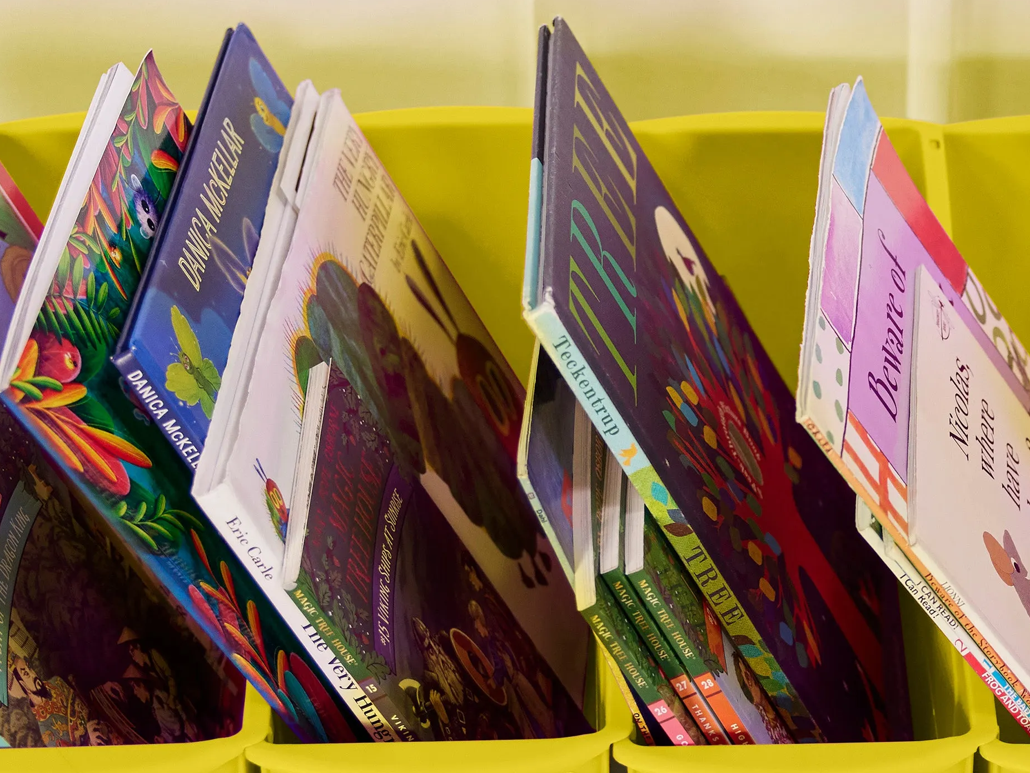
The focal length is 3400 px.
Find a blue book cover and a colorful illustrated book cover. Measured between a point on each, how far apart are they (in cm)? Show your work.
Blue book cover: at (205, 248), depth: about 109.2 cm
Colorful illustrated book cover: at (703, 420), depth: about 114.9 cm
Gap in the image plane: about 16.4 cm
Depth gap = 114.9 - 109.2 = 5.7 cm
Distance = sqrt(gap in the image plane^2 + depth gap^2) = sqrt(16.4^2 + 5.7^2) = 17.4 cm
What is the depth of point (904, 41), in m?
1.353
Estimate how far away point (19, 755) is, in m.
1.066
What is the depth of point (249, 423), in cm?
104.5
